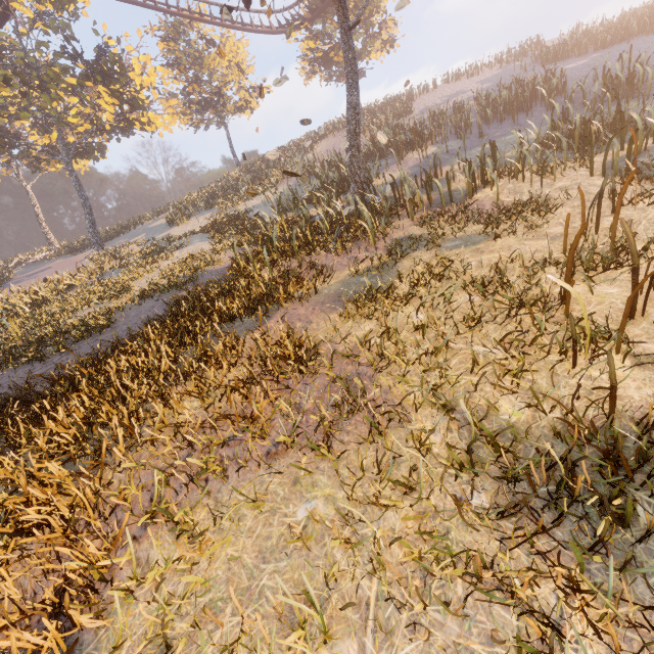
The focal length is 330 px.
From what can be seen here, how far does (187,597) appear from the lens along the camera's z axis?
2.83 m

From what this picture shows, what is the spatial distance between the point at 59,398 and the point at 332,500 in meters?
5.26

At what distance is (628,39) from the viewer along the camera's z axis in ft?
70.9

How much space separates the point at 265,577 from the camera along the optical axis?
2.77 metres

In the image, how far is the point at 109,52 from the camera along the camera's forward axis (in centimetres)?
2020

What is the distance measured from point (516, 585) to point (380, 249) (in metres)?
7.06

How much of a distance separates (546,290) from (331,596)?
435 cm

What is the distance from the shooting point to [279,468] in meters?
3.59

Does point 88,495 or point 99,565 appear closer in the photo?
point 99,565

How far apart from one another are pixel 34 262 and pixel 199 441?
4437 cm

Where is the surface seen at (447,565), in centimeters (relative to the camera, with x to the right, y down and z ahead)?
(84, 167, 229)

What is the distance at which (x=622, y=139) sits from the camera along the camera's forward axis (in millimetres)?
8219

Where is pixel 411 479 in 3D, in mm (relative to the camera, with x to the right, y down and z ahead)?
(782, 1417, 3033)

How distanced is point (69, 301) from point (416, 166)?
16.2m

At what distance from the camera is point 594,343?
3.33 meters

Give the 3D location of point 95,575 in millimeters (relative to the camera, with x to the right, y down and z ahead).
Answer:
(-2099, 2256, 2965)

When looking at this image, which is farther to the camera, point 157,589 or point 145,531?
point 145,531

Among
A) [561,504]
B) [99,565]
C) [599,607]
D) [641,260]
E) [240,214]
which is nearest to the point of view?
[599,607]

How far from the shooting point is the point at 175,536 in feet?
10.8

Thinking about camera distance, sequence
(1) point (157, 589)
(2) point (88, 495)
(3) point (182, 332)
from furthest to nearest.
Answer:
(3) point (182, 332), (2) point (88, 495), (1) point (157, 589)

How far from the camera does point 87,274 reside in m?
18.9

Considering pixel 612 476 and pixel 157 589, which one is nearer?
pixel 612 476

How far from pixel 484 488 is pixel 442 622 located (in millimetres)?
980
